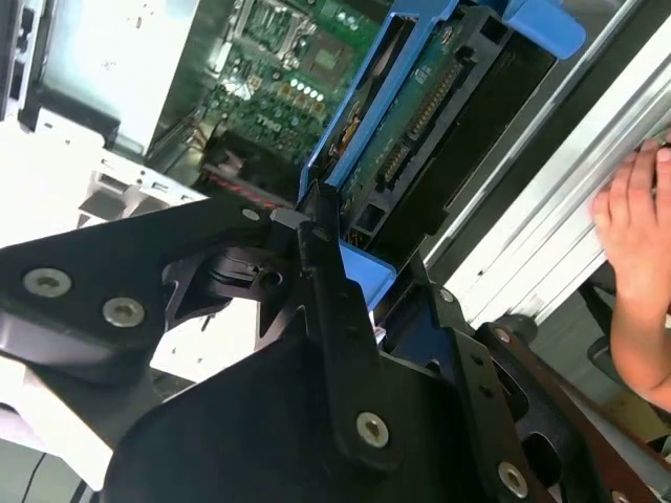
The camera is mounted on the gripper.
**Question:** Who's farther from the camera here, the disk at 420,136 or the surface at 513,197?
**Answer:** Looks like the surface at 513,197.

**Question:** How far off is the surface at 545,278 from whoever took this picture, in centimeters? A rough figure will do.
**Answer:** 57 centimeters from the camera.

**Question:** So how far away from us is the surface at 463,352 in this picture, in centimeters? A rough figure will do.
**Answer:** I'd say 10 centimeters.

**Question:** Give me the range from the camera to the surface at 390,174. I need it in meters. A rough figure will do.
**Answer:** I'd say 0.13 meters.

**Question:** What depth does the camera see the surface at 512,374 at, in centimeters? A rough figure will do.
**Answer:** That's 11 centimeters.

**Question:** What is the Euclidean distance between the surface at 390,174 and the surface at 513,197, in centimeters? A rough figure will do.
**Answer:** Just about 22 centimeters.

